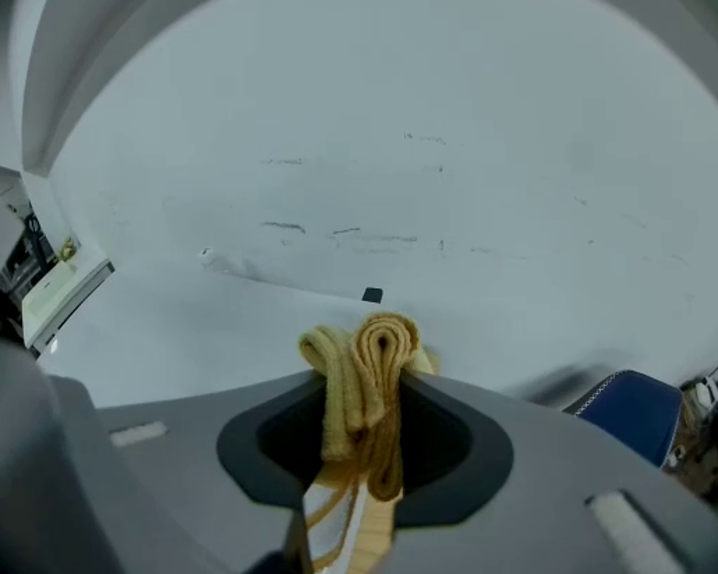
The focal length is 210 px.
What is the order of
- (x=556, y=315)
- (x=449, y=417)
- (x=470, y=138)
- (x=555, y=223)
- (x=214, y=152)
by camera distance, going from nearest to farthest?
(x=449, y=417)
(x=470, y=138)
(x=555, y=223)
(x=214, y=152)
(x=556, y=315)

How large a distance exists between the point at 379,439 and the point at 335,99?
11.40 inches

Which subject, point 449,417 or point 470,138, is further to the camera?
point 470,138

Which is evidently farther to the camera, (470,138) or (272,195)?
(272,195)

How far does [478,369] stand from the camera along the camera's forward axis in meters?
0.45

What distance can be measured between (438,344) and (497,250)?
235 millimetres

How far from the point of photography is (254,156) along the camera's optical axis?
0.24 meters

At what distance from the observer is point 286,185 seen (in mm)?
262

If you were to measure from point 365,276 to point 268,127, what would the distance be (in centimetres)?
25.3

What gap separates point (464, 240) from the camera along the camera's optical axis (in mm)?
251

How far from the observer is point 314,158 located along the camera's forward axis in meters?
0.23

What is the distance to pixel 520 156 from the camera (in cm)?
16.5

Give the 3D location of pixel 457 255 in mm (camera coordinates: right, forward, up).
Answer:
(136, 269, 42)

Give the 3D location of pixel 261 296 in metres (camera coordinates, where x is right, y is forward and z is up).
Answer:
(-0.093, 0.193, -0.009)

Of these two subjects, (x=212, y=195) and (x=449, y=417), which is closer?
(x=449, y=417)

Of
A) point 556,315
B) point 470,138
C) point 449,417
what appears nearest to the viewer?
point 449,417

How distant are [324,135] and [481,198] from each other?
199 mm

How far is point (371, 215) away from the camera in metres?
0.26

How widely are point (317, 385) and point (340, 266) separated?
0.26 metres

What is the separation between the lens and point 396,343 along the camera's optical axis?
98mm

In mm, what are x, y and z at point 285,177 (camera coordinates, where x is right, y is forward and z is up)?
(-101, 254, 146)

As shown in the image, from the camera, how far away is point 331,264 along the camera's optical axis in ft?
1.10

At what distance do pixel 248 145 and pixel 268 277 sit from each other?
24.0cm
